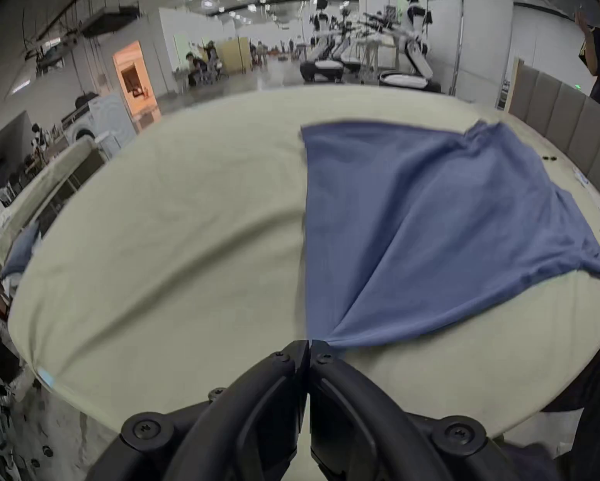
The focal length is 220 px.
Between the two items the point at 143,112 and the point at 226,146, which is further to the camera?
the point at 143,112

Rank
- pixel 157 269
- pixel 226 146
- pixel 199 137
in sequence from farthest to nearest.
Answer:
1. pixel 199 137
2. pixel 226 146
3. pixel 157 269

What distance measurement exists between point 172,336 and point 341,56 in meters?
5.518

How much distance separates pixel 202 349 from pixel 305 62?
13.630 feet

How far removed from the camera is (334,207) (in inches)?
9.89

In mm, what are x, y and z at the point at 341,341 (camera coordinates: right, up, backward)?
(30, -73, -146)

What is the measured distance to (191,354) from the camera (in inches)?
6.35

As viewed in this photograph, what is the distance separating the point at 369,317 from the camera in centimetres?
15.9

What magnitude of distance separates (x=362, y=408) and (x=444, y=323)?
0.138 metres

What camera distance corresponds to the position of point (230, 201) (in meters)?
0.293

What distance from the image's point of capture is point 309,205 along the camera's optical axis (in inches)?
10.31

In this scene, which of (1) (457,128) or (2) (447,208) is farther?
(1) (457,128)

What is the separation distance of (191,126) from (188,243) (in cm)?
57.7

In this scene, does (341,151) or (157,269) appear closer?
(157,269)

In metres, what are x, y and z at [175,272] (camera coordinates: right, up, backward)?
(-0.139, -0.034, -0.219)

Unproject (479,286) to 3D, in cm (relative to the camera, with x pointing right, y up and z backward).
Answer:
(17.5, -4.4, -16.4)

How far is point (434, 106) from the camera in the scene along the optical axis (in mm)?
607

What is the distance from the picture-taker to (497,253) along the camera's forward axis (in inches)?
7.18

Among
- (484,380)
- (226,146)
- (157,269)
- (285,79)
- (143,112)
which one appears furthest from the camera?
(143,112)

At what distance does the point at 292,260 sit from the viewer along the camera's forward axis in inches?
8.57

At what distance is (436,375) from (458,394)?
0.092 ft

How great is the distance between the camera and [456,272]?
0.583 ft

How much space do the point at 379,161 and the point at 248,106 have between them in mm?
590
